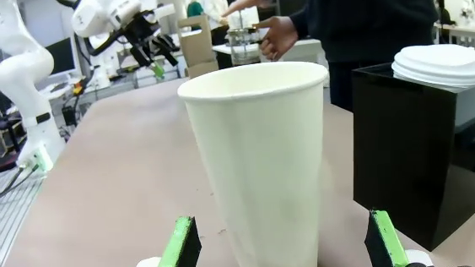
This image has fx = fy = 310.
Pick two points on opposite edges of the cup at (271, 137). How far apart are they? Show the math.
Physical span ≈ 15.8 cm
Opposite edges: (246, 65), (317, 265)
Apparent span = sqrt((317 - 246)^2 + (265 - 65)^2) = 212 px
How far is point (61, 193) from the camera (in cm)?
41.6
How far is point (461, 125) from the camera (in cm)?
19.0
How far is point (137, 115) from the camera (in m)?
0.76
